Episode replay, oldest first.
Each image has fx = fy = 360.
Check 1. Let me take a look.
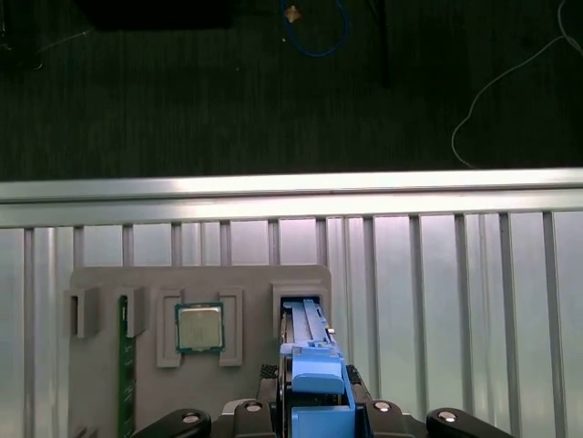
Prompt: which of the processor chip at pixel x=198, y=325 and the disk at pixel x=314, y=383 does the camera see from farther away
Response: the processor chip

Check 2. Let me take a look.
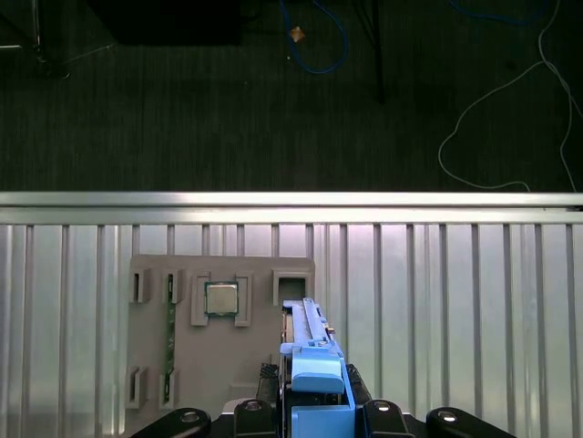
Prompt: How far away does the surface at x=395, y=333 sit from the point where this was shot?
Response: 417 millimeters

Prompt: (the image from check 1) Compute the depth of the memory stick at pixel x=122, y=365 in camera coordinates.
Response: 260 millimeters

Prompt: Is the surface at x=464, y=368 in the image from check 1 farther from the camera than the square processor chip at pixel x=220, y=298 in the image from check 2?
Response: no

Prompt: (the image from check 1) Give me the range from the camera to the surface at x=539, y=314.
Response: 306 millimeters

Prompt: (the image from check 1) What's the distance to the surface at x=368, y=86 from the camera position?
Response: 1144 millimeters

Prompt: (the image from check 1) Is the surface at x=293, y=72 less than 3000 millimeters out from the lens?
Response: yes

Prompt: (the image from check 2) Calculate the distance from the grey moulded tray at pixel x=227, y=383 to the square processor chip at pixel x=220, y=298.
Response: 97 millimeters

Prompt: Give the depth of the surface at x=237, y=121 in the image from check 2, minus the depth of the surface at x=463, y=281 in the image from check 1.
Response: 933 millimeters

